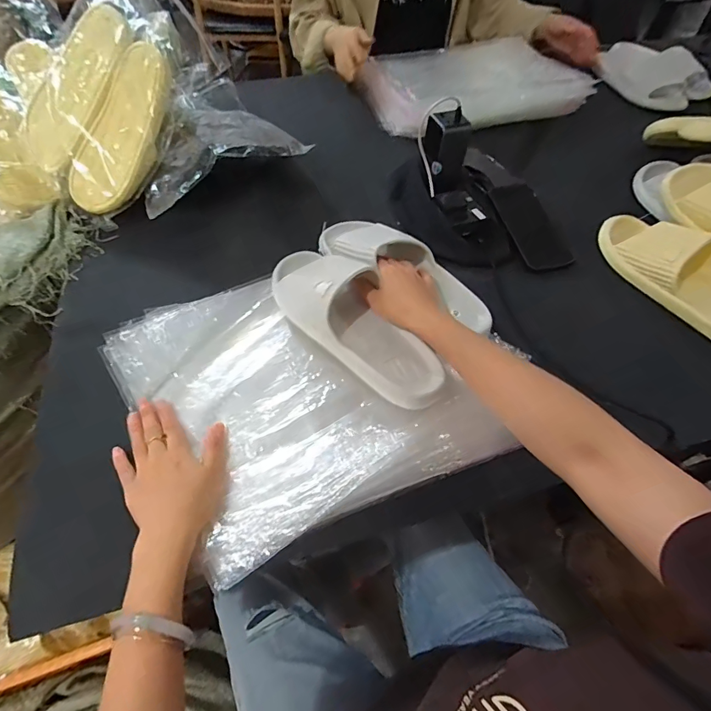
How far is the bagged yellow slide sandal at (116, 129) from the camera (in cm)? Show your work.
Edges: (164, 55), (89, 213)
Real size ≈ 26.0 cm
Size in the image = √((164 − 89)² + (213 − 55)²) = 175 px
Focal length ≈ 410 px
Depth = focal length × real size ÷ size in the image = 410 × 26.0 ÷ 175 = 60.9 cm
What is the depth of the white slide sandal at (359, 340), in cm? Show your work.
Edges: (283, 258), (441, 387)
Real size ≈ 24.3 cm
Size in the image = √((441 − 283)² + (387 − 258)²) = 204 px
Depth = focal length × real size ÷ size in the image = 410 × 24.3 ÷ 204 = 48.8 cm
